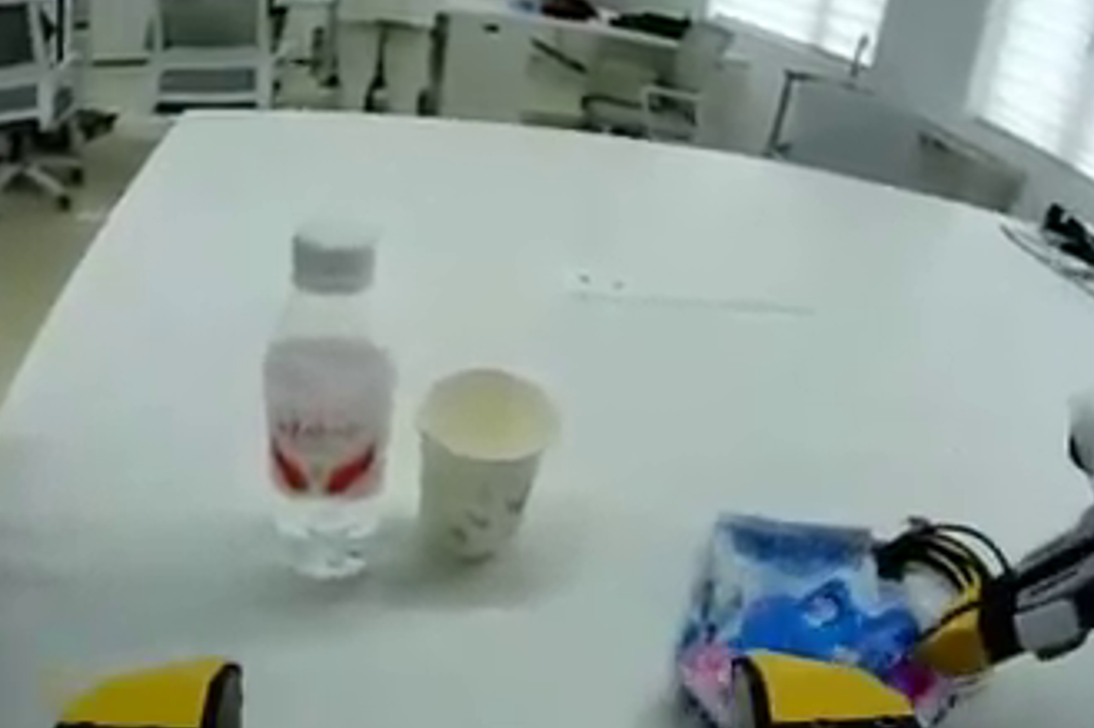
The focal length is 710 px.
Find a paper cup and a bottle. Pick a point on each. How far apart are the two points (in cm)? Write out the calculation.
Paper cup: pixel (487, 427), depth ≈ 33.5 cm
Bottle: pixel (324, 364), depth ≈ 27.2 cm
Offset across the image ≈ 7.1 cm
Depth offset = 33.5 − 27.2 = 6.3 cm
Distance = √(offset across the image² + depth offset²) = √(7.1² + 6.3²) = 9.5 cm
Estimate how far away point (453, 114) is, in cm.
325.1
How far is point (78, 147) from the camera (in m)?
2.71
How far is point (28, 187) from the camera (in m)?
2.53
